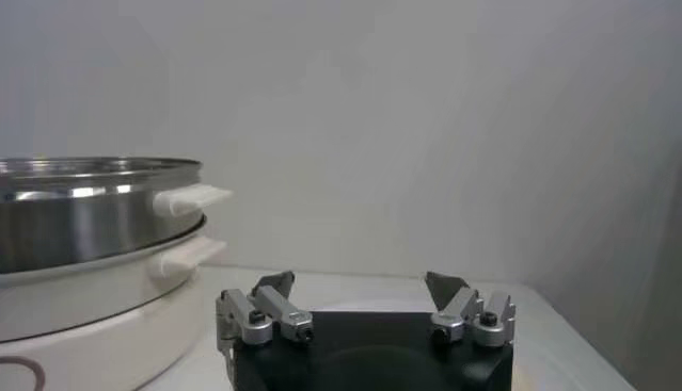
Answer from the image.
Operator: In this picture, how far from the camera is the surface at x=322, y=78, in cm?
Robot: That's 61.8 cm.
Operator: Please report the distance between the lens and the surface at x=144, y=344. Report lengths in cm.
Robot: Maybe 34.1 cm.
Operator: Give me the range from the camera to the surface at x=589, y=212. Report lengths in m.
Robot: Estimated at 0.592 m.
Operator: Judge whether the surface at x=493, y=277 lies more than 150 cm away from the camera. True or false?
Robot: False.
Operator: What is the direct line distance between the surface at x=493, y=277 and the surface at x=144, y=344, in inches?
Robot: I'd say 21.6 in.
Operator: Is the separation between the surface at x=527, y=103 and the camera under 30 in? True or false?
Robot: True.
